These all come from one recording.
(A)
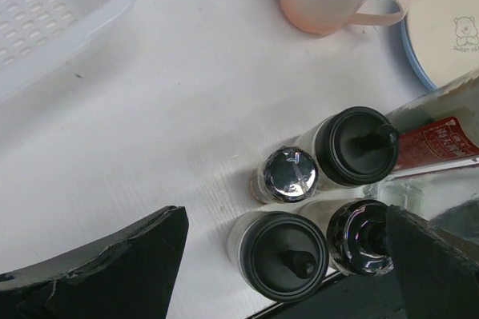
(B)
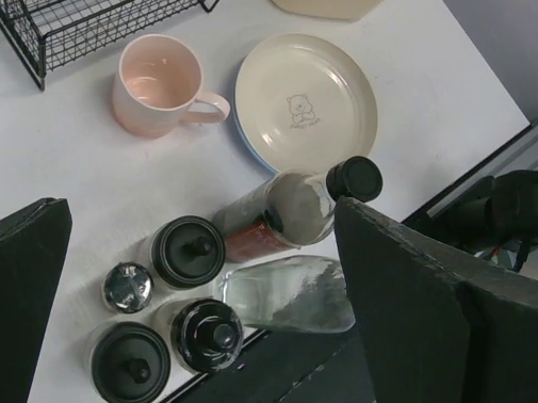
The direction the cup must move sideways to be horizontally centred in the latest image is right.
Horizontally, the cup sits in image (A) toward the right.
